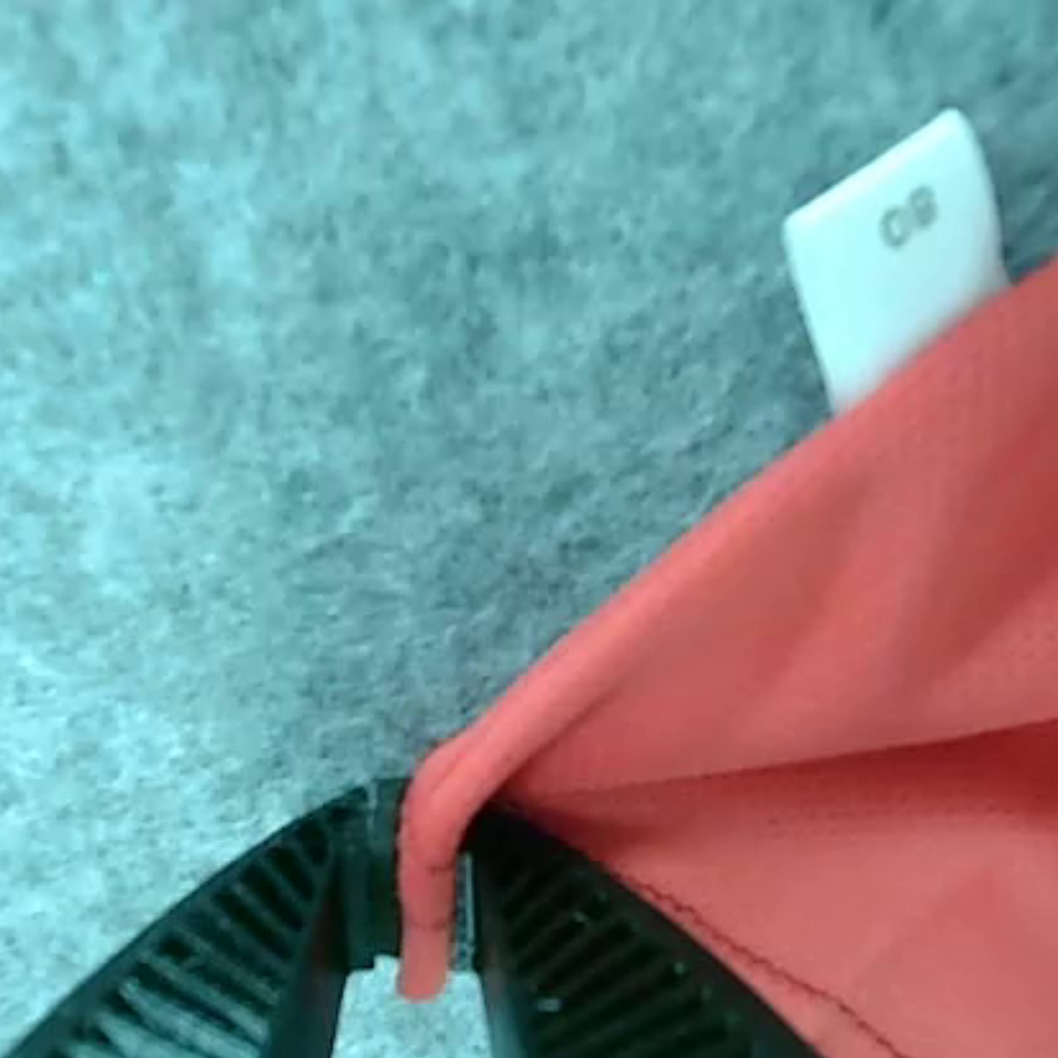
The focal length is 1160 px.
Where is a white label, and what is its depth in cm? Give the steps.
Location: (892, 257)
Endpoints: (844, 180), (943, 330)
Size in the image = √((943 − 844)² + (330 − 180)²) = 180 px
Physical size ≈ 1.4 cm
Distance = focal length × physical size ÷ size in the image = 1160 × 1.4 ÷ 180 = 9.0 cm
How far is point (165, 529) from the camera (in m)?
0.104
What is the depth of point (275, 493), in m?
0.102
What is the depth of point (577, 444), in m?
0.102
